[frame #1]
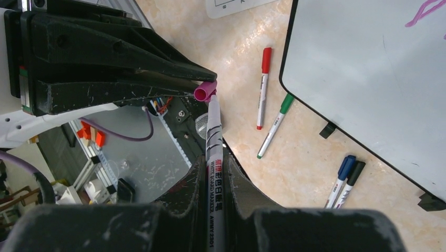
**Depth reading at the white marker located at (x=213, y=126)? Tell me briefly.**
Maybe 5.8 inches.

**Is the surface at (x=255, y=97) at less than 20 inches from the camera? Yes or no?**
yes

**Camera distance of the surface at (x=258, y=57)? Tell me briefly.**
Estimated at 15.3 inches.

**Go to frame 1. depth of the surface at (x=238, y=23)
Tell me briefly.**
Looks like 15.5 inches.

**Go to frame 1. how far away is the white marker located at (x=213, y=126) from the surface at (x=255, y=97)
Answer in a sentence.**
It comes to 10.8 inches.

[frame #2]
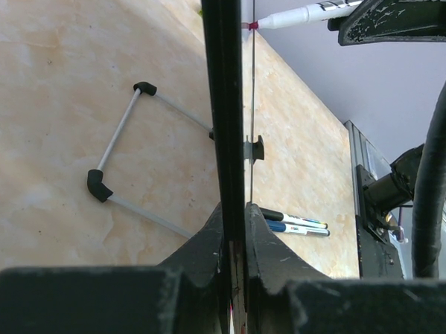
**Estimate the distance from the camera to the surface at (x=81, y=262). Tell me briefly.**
Approximately 8.0 inches.

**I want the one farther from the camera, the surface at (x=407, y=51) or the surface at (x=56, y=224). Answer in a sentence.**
The surface at (x=407, y=51) is more distant.

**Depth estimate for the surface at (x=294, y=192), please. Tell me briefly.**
Estimated at 17.6 inches.

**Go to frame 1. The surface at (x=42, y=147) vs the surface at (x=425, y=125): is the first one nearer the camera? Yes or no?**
no

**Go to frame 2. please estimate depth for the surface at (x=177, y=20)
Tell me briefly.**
Around 18.9 inches.

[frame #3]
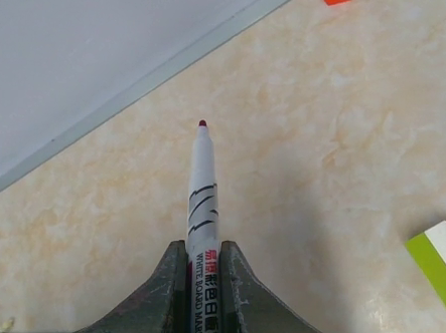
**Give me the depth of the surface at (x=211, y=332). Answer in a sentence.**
The surface at (x=211, y=332) sits about 4.2 inches away.

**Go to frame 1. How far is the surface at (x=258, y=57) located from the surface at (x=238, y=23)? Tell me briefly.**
Somewhere around 2.8 inches.

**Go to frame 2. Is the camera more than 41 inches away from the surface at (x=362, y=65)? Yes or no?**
no

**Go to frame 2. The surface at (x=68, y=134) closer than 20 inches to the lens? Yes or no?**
yes

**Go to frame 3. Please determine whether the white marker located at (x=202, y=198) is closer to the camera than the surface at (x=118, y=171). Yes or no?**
yes

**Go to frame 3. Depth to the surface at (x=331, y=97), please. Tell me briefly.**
Around 17.3 inches.

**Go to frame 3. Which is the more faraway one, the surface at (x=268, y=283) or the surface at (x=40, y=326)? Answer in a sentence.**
That's the surface at (x=40, y=326).

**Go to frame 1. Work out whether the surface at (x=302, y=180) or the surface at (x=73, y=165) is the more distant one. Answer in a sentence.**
The farther one is the surface at (x=73, y=165).

